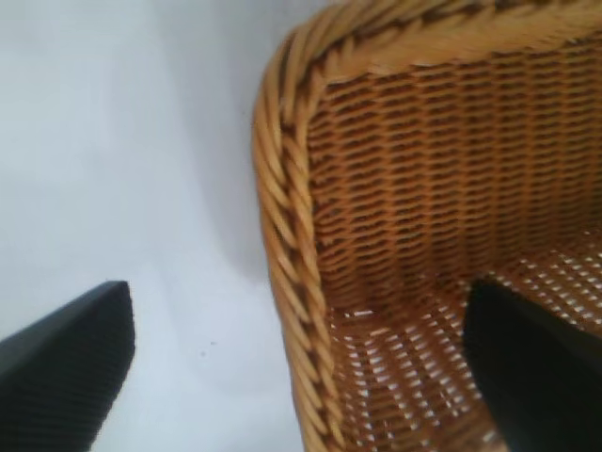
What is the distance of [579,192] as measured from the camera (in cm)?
28.0

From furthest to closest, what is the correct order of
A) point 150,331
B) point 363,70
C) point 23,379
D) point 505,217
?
point 505,217
point 150,331
point 363,70
point 23,379

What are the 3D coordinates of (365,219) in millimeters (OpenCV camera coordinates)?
(28, 3, 233)

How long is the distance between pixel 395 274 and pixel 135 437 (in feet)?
0.516

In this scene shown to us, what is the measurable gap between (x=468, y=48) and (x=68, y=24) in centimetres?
16.7

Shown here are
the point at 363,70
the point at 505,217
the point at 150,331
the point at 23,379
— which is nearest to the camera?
the point at 23,379

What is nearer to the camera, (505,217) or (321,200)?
(321,200)

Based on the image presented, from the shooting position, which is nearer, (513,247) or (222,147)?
(222,147)

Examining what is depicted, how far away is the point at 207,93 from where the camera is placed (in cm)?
20.9

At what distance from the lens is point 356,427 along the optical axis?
0.650 ft

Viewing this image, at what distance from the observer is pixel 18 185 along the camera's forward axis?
0.636 ft

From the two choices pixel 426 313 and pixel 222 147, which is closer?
pixel 222 147

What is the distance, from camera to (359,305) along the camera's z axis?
9.98 inches

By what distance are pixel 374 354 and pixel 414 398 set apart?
29mm

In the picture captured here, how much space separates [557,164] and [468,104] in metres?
0.071

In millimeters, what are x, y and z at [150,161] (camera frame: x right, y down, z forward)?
(-67, -22, 209)

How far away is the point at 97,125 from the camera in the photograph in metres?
0.197

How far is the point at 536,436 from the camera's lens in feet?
0.308

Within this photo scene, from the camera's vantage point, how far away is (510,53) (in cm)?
23.0

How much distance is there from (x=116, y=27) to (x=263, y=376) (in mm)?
185

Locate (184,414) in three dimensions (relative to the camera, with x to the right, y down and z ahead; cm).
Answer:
(-6.4, 10.5, 25.6)

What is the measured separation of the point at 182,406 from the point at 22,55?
17.9 centimetres

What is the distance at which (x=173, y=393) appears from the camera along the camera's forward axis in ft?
0.817
